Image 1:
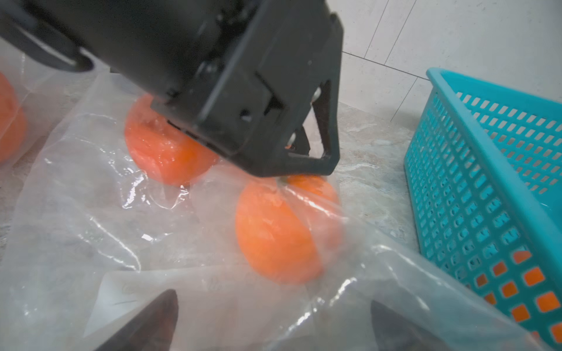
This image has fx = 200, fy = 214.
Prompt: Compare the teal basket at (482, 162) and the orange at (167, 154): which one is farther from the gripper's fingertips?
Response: The teal basket.

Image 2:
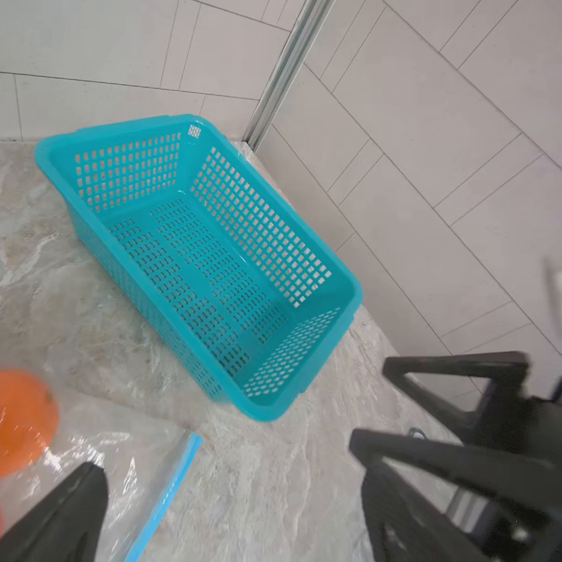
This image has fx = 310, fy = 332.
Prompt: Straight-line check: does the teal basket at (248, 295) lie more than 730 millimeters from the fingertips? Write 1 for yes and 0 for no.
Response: 0

